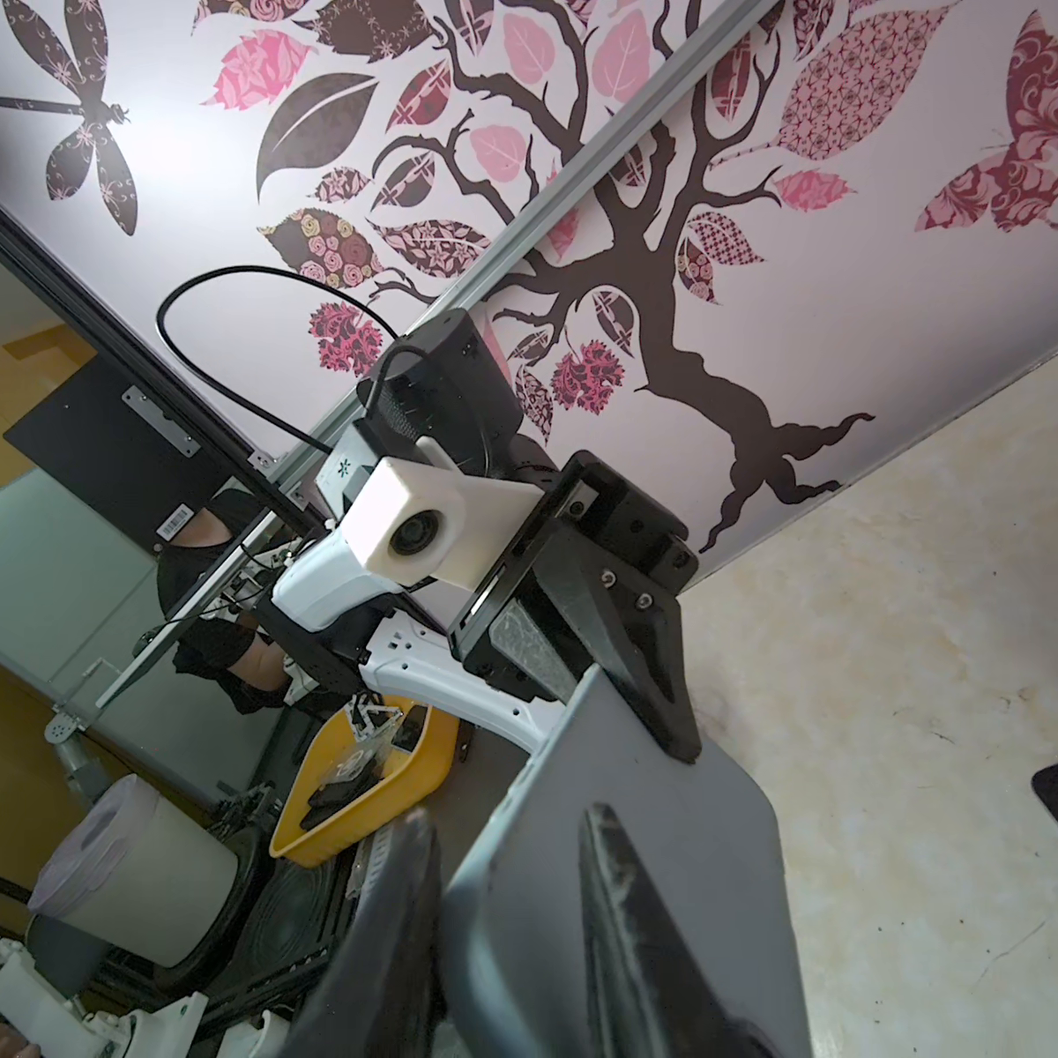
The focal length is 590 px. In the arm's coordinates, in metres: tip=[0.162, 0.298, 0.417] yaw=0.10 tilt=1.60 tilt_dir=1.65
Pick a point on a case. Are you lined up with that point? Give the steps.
Case: pixel (706, 868)
Spot straight below the gripper: (516, 855)
Gap right in the picture ≈ 0.007 m
Gap up in the picture ≈ 0.031 m (measured in the arm's xy plane; from this camera angle, the point appears below the landing spot)
Picture right, in the arm's axes = (cos(yaw), sin(yaw)) = (cos(0.10), sin(0.10)) = (0.995, 0.100)
Picture up, in the arm's axes = (-sin(yaw), cos(yaw)) = (-0.100, 0.995)
Move = gap right × picture right + gap up × picture up = 0.007 × (0.995, 0.100) + 0.031 × (-0.100, 0.995) = (0.004, 0.032) m
New position = tip + move = (0.162, 0.298) + (0.004, 0.032) = (0.166, 0.330) m
Distance to move = √(0.004² + 0.032²) = 0.032 m
Lined up (within 0.02 m)? 0.032 ≥ 0.02, so no
